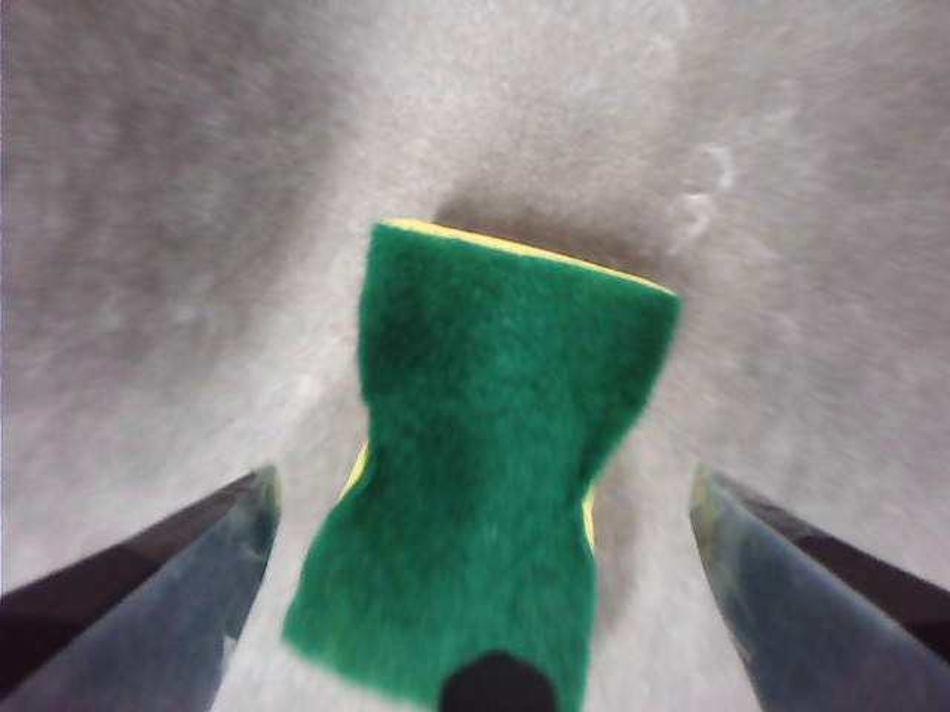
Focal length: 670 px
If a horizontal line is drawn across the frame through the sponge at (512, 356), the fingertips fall below it.
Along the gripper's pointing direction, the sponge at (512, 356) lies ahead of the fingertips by 0.7 inches.
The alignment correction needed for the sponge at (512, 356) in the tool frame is 0.2 inches right and 0.8 inches up.
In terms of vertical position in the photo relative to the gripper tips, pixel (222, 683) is further down.
